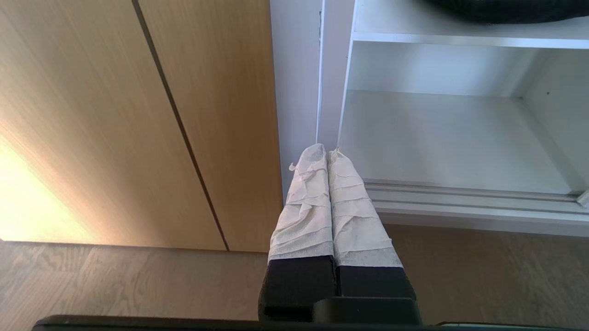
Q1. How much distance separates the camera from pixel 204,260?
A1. About 84.0 centimetres.

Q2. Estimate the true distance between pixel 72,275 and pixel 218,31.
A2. About 83.5 centimetres.

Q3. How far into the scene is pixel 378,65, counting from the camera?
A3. About 116.7 centimetres.

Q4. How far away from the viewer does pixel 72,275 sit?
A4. About 81.3 centimetres.

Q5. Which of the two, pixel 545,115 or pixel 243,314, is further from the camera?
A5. Pixel 545,115.

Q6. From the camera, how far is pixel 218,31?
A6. About 37.1 centimetres.

